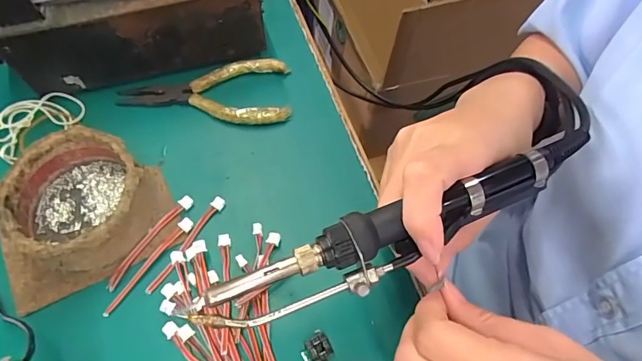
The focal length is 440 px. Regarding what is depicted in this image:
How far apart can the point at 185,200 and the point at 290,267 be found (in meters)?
0.139

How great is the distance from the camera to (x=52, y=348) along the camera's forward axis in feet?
0.892

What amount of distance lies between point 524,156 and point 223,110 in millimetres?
212

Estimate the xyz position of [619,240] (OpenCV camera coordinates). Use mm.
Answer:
(159, 32, 235)

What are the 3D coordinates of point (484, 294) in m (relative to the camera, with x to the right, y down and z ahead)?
(0.135, 0.094, 0.364)

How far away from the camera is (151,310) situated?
294 mm

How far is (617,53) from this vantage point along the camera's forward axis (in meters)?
0.261

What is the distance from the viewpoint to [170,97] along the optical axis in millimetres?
339

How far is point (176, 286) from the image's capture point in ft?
0.909

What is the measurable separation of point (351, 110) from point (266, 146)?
50.7 cm

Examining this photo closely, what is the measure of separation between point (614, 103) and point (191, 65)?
0.294 m

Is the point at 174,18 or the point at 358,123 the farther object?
the point at 358,123

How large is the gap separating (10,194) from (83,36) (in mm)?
113

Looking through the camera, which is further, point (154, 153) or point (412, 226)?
point (154, 153)

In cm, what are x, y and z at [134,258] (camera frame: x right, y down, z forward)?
(-12.2, 5.1, 28.5)

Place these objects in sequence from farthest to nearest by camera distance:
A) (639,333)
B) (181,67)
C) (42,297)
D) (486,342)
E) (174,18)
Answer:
1. (181,67)
2. (174,18)
3. (42,297)
4. (639,333)
5. (486,342)

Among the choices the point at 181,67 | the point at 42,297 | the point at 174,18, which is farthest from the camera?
the point at 181,67

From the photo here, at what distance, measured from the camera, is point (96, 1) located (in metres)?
0.292

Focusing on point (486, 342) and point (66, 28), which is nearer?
point (486, 342)

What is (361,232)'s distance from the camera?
7.76 inches

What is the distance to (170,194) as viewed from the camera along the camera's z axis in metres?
0.307

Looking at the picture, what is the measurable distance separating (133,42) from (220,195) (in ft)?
0.413

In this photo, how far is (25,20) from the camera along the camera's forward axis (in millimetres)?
281
